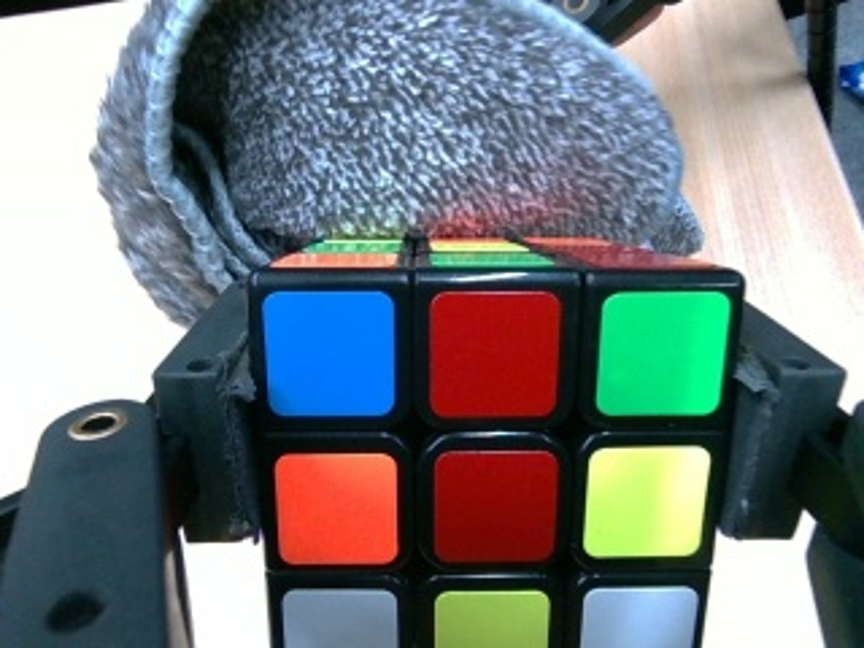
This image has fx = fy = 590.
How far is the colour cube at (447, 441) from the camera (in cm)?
7.8
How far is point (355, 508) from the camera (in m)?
0.079
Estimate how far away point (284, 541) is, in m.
0.080
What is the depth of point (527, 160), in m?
0.110
